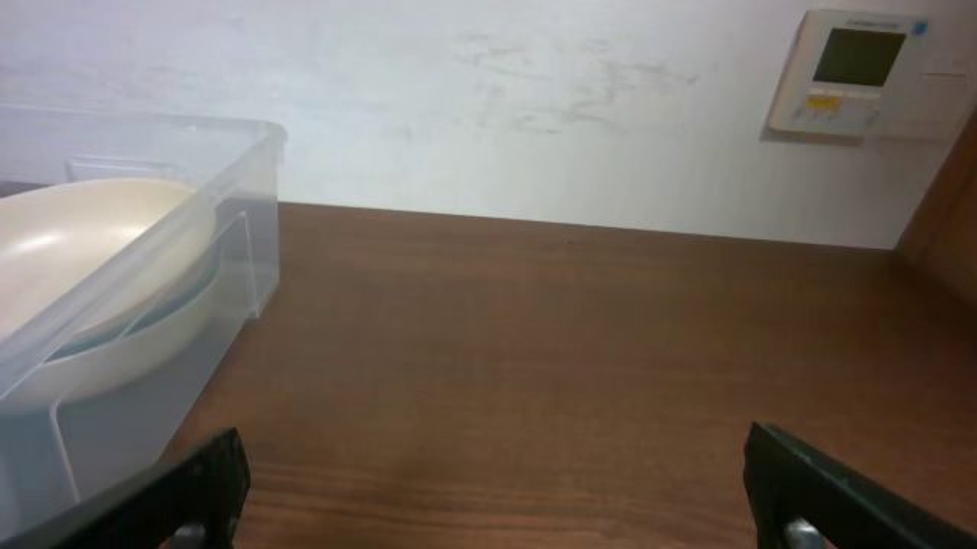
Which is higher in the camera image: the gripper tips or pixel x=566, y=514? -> the gripper tips
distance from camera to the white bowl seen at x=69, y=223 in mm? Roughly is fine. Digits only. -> 385
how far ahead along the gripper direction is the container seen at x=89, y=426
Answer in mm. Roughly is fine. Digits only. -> 89
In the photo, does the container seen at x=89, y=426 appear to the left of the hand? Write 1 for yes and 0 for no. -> 1
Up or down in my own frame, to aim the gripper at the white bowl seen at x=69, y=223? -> down
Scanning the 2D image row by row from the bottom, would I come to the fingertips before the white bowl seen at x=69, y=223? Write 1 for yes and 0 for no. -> 1
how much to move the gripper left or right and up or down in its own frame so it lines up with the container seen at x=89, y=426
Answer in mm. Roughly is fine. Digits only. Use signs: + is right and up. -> (-168, -74)
